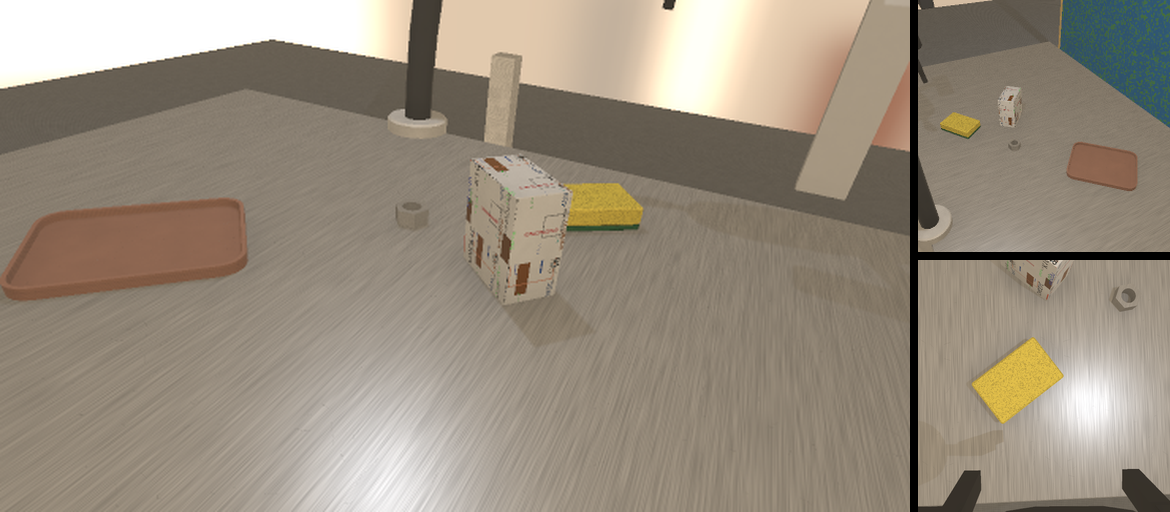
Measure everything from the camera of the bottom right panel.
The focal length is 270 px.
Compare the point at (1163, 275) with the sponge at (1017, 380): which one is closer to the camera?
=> The sponge at (1017, 380).
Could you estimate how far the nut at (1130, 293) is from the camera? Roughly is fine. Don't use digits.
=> Thirty-eight centimetres.
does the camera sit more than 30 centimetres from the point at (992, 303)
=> Yes.
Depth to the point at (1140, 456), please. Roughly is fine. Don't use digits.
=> Thirty-eight centimetres.
